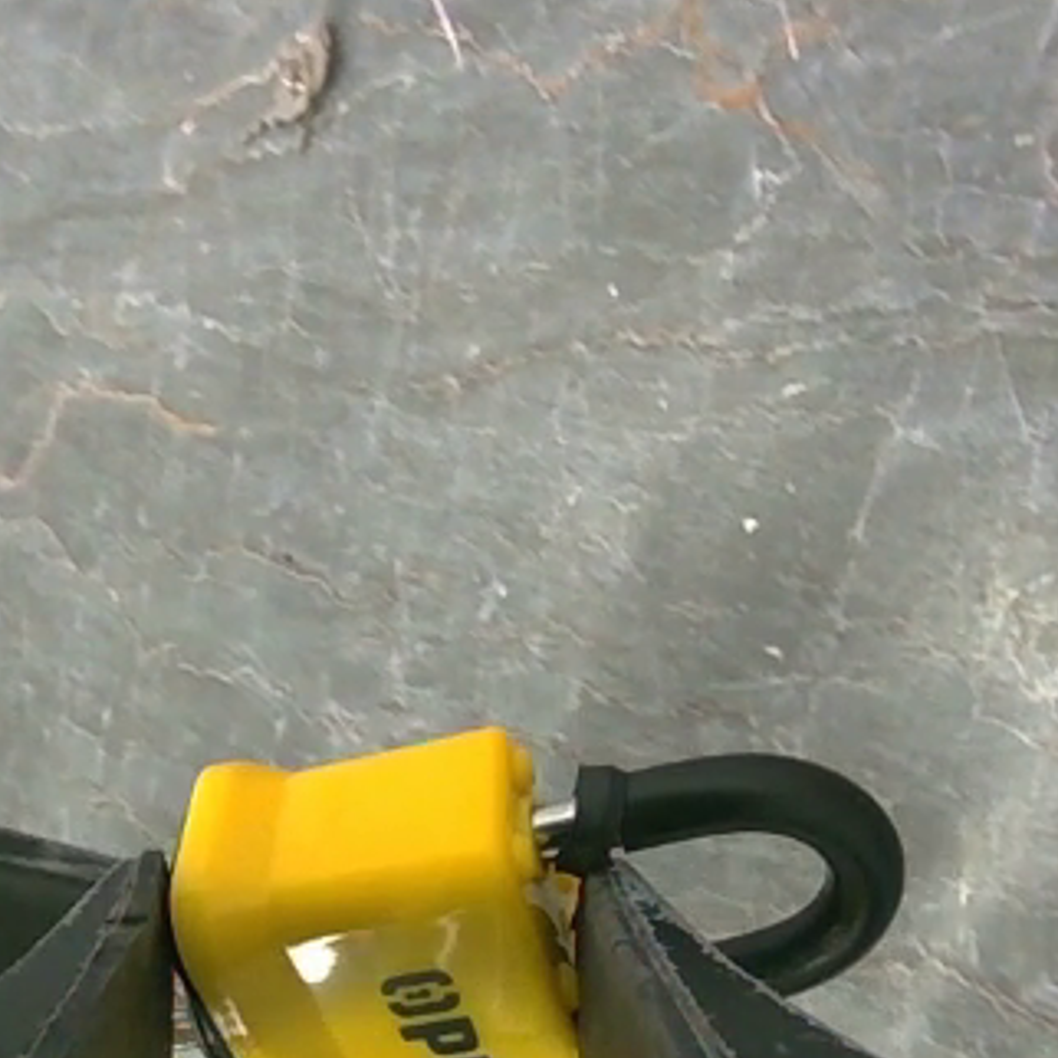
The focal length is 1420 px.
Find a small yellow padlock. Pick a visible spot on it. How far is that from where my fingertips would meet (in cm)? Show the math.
Where the fingertips would meet: pixel (382, 888), depth ≈ 14.9 cm
Small yellow padlock: pixel (356, 882), depth ≈ 13.5 cm
Ahead = object depth − fingertip depth = 13.5 − 14.9 = -1.4 cm
Right of the fingertips ≈ -0.2 cm
Down from the fingertips ≈ -0.2 cm
Distance = √(ahead² + right² + down²) = √((-1.4)² + (-0.2)² + (-0.2)²) = 1.4 cm
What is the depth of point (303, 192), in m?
0.371
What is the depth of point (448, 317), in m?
0.339
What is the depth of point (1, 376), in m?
0.471
